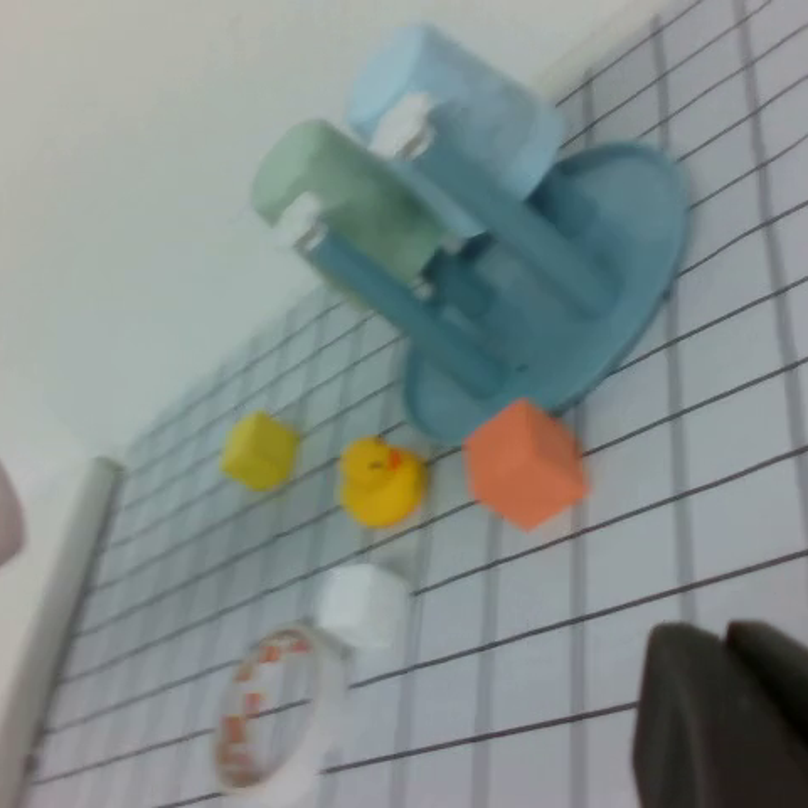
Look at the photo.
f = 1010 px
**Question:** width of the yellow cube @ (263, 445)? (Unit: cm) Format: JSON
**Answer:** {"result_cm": 4.1}

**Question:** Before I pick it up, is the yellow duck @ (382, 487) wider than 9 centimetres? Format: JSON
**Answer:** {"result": false}

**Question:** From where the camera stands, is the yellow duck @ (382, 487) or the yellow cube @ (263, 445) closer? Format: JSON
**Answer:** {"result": "yellow duck"}

